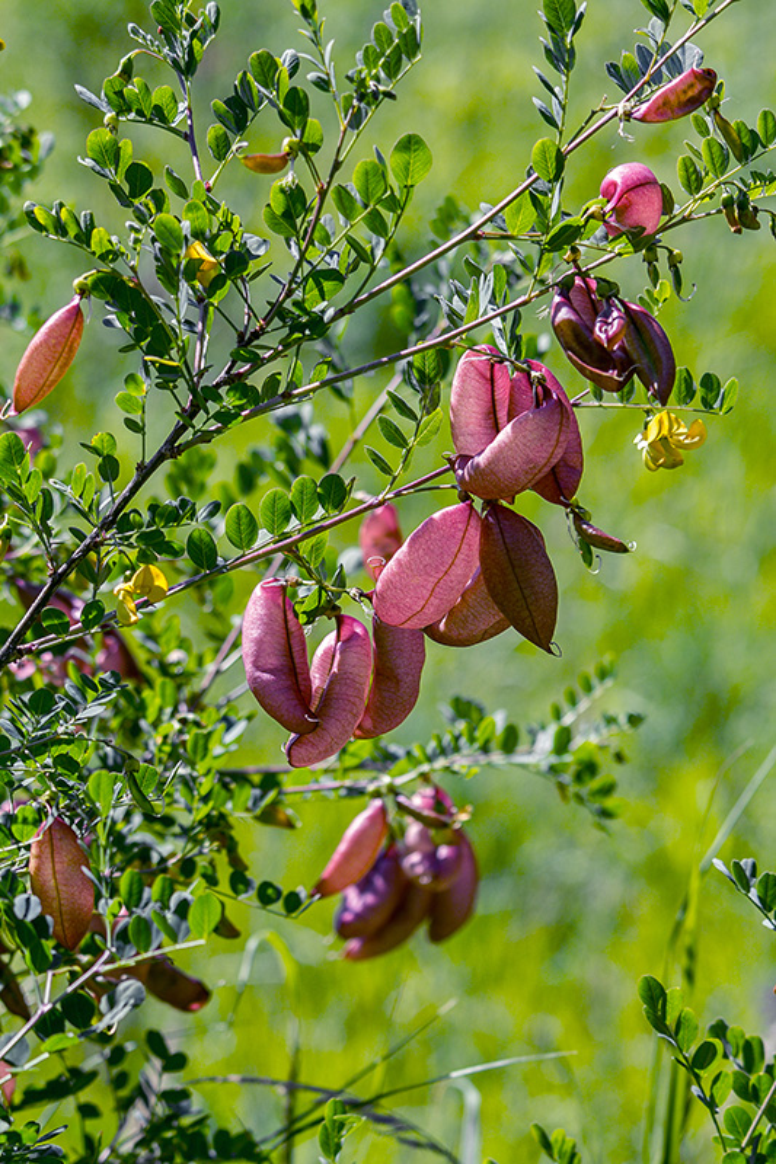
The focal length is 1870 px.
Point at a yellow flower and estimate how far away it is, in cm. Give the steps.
Location: (668, 440)
Opposite edges: (642, 453), (703, 424)
Apparent size = √((703 - 642)² + (453 - 424)²) = 68 px
Real size ≈ 2.2 cm
Distance = focal length × real size / apparent size = 1870 × 2.2 / 68 = 60.5 cm
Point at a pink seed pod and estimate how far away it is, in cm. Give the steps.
Location: (277, 658)
Opposite edges: (261, 582), (297, 734)
Apparent size = √((297 - 261)² + (734 - 582)²) = 156 px
Real size ≈ 5.2 cm
Distance = focal length × real size / apparent size = 1870 × 5.2 / 156 = 62.3 cm
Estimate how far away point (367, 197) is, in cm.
63.1
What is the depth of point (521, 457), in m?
0.584
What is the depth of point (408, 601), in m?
0.613
